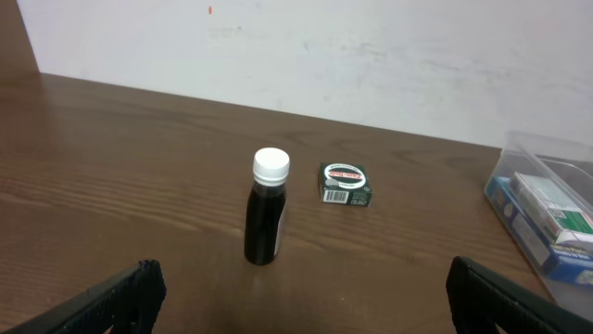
Prompt: In a straight line, how far is the white-capped bottle at (x=267, y=218) from the fingertips? Round it.
Response: 17cm.

